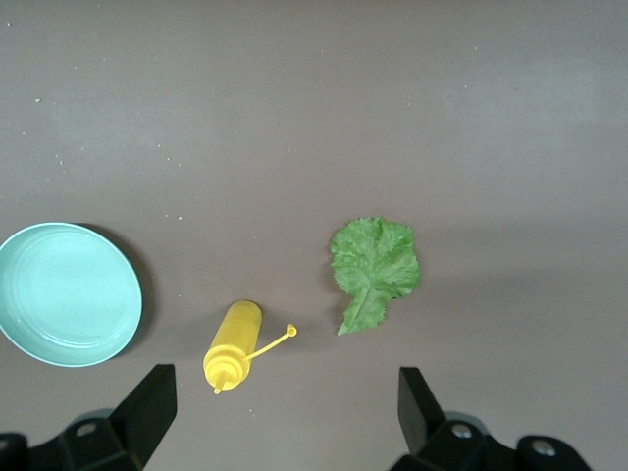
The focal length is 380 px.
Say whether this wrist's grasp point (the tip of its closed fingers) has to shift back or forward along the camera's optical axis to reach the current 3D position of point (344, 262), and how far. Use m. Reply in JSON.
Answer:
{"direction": "forward", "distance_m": 0.336}

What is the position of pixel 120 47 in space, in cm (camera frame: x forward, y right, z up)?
(45.8, -23.9, 23.1)

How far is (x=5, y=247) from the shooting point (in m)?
0.48

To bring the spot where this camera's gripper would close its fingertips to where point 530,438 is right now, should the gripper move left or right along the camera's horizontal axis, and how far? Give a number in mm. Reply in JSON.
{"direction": "right", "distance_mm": 67}

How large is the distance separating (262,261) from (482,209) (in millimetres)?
299

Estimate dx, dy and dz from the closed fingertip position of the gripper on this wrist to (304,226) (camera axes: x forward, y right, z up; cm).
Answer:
(33.7, -0.5, 7.4)

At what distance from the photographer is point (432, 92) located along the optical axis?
46.9cm

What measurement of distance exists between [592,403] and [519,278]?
23.0 cm

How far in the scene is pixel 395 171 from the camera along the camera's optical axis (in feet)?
1.60

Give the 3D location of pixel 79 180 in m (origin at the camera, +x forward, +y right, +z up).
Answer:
(0.488, -0.306, 0.074)

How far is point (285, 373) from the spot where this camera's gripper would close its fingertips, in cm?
40.2

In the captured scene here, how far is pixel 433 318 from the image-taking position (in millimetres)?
526

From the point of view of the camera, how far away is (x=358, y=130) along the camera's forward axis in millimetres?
478

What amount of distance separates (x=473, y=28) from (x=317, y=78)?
7.77 inches

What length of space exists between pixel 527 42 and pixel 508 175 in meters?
0.16

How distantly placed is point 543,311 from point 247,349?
1.337 feet

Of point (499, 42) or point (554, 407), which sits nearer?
point (499, 42)

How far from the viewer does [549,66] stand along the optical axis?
0.46 m

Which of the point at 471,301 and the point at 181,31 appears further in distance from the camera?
the point at 471,301

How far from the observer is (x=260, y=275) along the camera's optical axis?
1.684 ft

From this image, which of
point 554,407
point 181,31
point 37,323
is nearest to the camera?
point 181,31

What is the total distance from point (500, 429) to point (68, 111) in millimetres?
741

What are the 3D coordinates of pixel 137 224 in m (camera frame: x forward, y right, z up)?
(0.499, -0.236, 0.017)

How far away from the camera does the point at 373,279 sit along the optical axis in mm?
499

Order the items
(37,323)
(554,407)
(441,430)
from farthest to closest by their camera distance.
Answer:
(554,407) → (37,323) → (441,430)

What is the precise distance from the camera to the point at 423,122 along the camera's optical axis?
1.561 feet

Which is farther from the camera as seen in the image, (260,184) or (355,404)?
(355,404)
